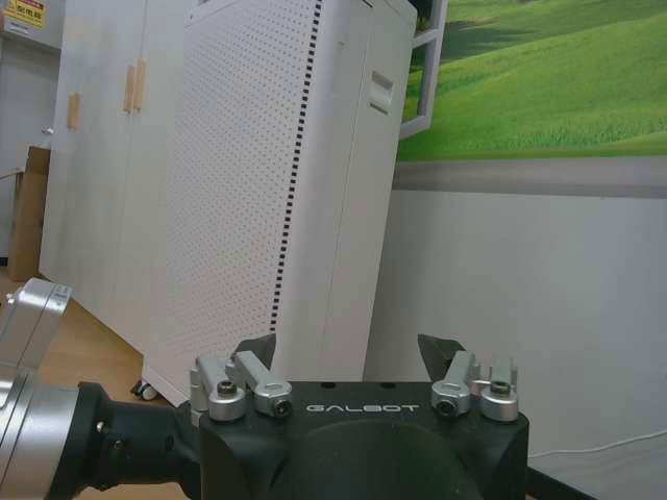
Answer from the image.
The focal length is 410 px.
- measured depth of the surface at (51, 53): 100 inches.
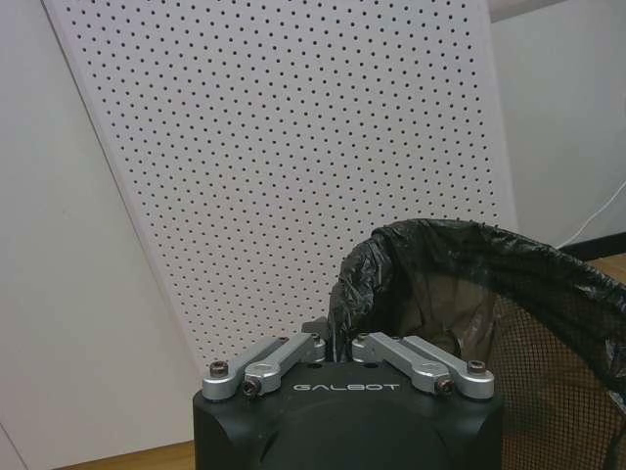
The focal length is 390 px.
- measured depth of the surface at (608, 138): 40 inches.
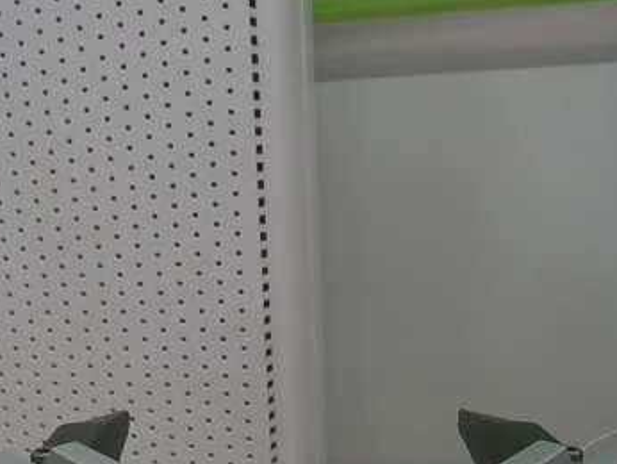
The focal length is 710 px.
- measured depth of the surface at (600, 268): 42 inches.
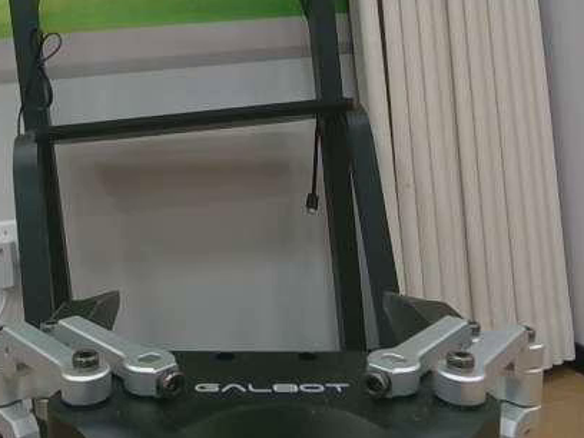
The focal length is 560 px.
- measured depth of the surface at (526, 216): 45 inches.
